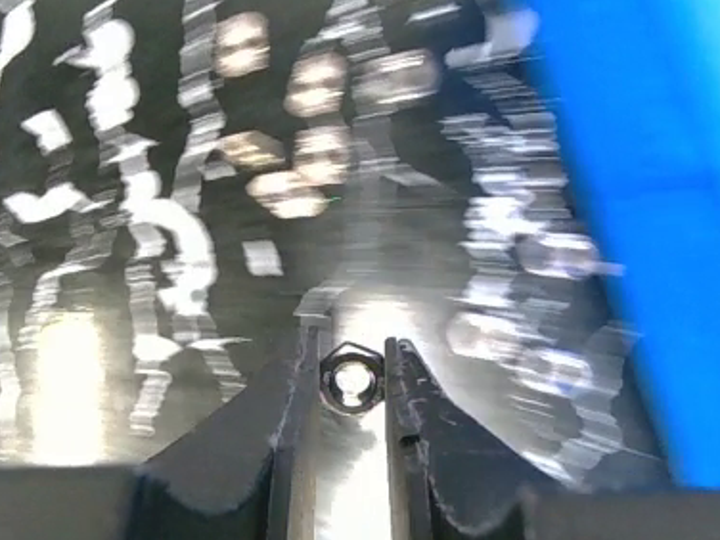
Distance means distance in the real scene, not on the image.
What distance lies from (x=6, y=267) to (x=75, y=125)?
4.4 centimetres

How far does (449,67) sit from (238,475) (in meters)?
0.168

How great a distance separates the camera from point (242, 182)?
8.44 inches

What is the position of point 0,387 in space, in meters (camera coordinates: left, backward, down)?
(0.100, -0.207, 0.033)

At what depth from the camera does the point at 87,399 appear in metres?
0.210

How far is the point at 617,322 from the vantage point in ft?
0.747

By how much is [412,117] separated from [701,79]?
9.0 centimetres

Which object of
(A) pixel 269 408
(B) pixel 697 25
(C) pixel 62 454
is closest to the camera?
(A) pixel 269 408

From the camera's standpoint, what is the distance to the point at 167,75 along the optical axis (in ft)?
0.695

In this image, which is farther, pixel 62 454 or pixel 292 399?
pixel 62 454

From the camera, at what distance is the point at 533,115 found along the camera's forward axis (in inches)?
8.83

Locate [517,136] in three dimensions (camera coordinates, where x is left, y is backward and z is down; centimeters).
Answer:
(-4.8, -22.4, -4.0)

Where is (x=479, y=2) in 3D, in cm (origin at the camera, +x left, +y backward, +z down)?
(-3.6, -22.2, -8.0)

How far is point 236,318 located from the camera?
0.704 ft

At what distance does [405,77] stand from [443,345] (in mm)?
80

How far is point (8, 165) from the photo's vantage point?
20.7 cm

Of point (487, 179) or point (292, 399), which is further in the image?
point (487, 179)

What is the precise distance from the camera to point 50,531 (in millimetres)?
33

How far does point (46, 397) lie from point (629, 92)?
0.174m

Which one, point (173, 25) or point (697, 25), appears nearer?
point (697, 25)

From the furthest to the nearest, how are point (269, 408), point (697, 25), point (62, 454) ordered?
point (62, 454) → point (697, 25) → point (269, 408)

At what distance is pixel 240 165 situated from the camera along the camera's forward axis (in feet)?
0.703

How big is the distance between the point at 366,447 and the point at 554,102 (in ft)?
0.383
